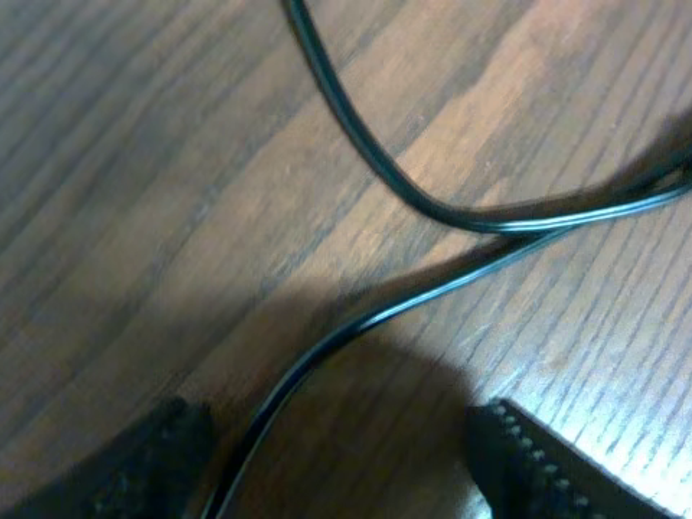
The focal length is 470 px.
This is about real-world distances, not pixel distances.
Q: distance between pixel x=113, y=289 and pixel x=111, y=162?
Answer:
1.2 in
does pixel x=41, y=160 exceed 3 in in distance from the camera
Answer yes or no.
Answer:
yes
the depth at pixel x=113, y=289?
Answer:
4.0 in
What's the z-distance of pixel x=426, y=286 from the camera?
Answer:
4.0 in
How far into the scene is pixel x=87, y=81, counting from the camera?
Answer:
4.3 in
